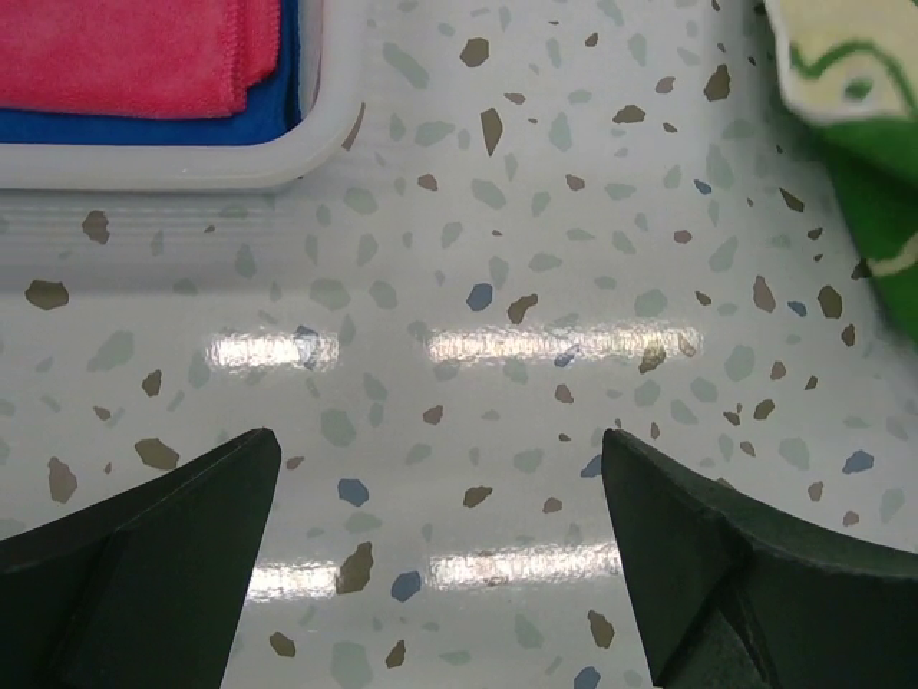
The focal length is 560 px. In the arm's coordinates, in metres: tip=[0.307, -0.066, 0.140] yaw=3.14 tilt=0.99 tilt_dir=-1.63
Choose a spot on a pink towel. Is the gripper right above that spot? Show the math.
Pink towel: at (135, 58)
Where the gripper would land: (423, 437)
Error right in the image ≈ -0.130 m
Error up in the image ≈ 0.165 m
Image right, in the arm's axes = (cos(yaw), sin(yaw)) = (cos(3.14), sin(3.14)) = (-1.000, 0.002)
Image up, in the arm's axes = (-sin(yaw), cos(yaw)) = (-0.002, -1.000)
Move = error right · image right + error up · image up = -0.130 · (-1.000, 0.002) + 0.165 · (-0.002, -1.000) = (0.130, -0.165) m
New position = tip + move = (0.307, -0.066) + (0.130, -0.165) = (0.437, -0.231) m
Distance to move = √(0.130² + (-0.165)²) = 0.210 m
Lined up (within 0.02 m)? 0.210 ≥ 0.02, so no
